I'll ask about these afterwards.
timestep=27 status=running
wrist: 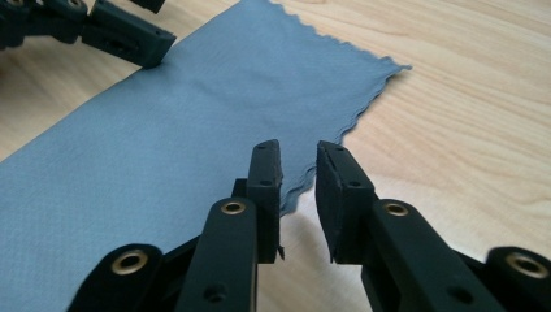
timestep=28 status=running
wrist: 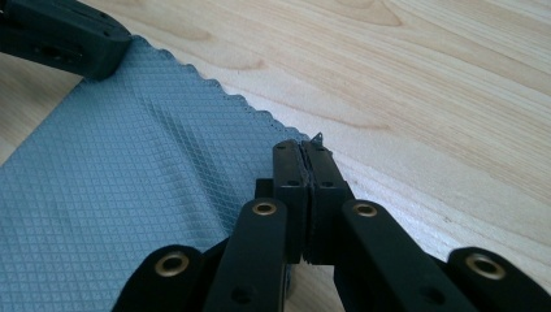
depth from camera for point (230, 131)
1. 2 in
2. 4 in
2. 4 in
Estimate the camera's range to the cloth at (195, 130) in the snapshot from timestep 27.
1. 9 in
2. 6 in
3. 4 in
2. 6 in
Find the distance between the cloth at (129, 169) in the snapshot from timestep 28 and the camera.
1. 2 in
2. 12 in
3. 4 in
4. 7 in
3. 4 in
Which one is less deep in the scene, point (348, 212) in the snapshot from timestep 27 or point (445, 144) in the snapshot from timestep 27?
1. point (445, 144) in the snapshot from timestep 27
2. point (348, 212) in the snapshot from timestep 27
2. point (348, 212) in the snapshot from timestep 27
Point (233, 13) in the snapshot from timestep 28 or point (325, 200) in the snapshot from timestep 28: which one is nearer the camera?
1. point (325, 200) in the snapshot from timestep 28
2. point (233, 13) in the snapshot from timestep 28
1. point (325, 200) in the snapshot from timestep 28
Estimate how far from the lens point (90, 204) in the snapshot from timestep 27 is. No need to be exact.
5 in
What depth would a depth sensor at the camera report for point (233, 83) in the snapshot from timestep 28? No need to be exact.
5 in
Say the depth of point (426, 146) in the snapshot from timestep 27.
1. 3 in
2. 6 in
2. 6 in
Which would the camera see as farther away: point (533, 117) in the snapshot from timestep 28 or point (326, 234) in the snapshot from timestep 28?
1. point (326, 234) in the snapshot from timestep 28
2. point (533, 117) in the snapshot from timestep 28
2. point (533, 117) in the snapshot from timestep 28
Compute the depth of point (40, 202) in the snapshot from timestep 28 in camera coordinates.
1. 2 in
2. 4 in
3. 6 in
2. 4 in
